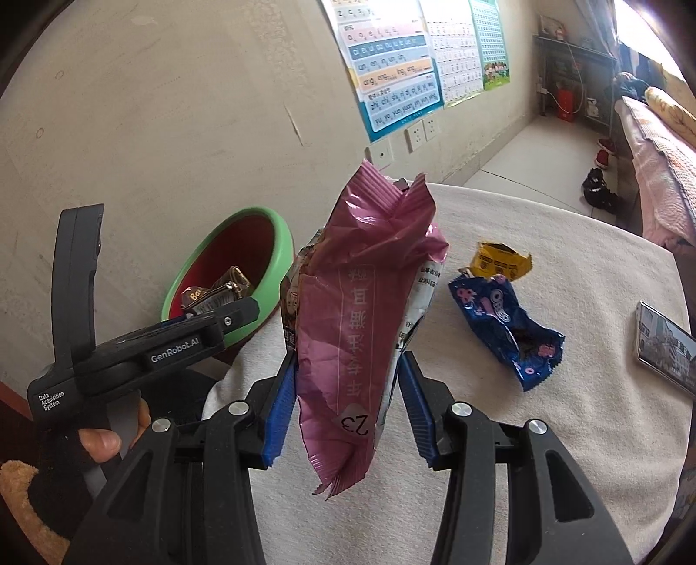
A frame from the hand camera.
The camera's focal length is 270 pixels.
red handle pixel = not in view
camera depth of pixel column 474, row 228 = 0.298 meters
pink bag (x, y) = column 366, row 304
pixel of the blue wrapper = column 509, row 326
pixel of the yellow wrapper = column 500, row 261
